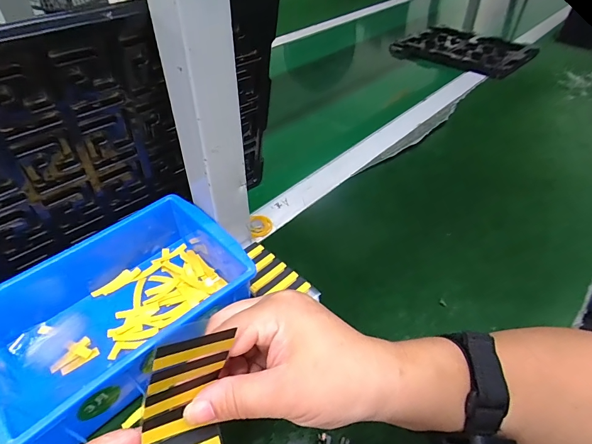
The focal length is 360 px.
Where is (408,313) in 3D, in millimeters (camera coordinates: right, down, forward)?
(106, 87, 345)

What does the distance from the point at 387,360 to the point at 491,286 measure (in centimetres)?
23.2

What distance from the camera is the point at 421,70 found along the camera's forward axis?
82.4 cm

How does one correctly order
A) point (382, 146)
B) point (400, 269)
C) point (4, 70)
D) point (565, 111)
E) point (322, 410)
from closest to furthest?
point (322, 410)
point (4, 70)
point (400, 269)
point (382, 146)
point (565, 111)

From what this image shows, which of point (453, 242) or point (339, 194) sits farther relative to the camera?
point (339, 194)

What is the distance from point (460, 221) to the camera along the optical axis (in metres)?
0.416

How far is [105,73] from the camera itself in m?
0.263

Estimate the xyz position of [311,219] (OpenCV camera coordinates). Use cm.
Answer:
(1.8, -0.3, 43.4)

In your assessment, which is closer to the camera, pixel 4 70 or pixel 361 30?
pixel 4 70

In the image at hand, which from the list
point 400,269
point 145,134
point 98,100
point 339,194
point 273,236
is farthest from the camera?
point 339,194

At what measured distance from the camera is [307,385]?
0.579 ft

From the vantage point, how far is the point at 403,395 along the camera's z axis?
7.47 inches

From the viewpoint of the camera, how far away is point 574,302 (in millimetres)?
353

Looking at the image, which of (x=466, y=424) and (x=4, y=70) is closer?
(x=466, y=424)

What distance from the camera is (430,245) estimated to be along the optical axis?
0.408m

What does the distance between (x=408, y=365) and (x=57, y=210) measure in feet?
0.985

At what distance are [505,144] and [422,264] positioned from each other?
0.281 m

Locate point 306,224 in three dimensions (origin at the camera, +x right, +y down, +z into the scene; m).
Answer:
(0.013, 0.003, 0.428)

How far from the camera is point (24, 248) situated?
0.313m

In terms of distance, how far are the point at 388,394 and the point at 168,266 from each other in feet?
0.836

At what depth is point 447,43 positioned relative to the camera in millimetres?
854

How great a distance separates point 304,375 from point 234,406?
3.9 cm

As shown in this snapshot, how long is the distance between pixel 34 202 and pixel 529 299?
0.457 metres
